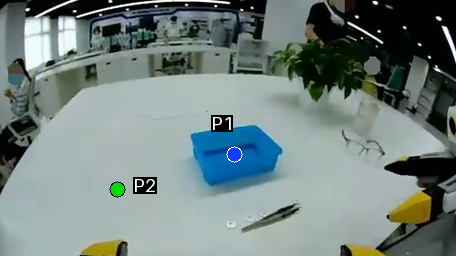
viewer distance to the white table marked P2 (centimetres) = 31
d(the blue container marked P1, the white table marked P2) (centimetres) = 26
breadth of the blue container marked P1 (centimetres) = 16
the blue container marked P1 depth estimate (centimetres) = 42
